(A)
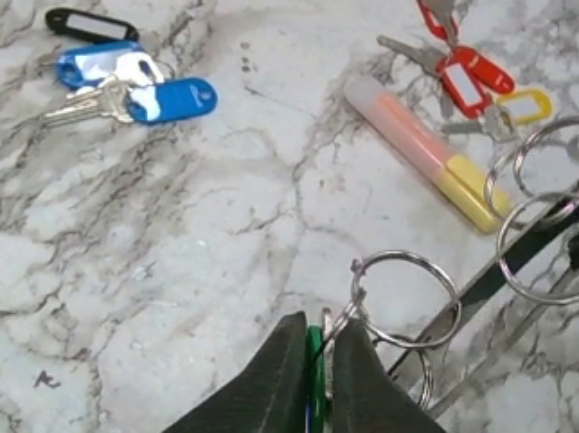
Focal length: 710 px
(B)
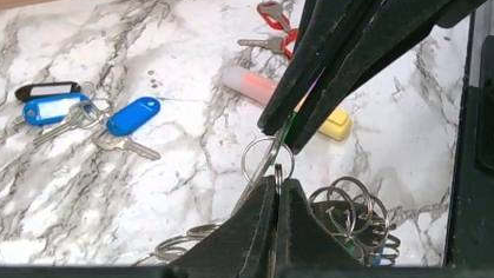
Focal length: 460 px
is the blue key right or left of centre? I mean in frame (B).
Left
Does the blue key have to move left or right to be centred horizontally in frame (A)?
Right
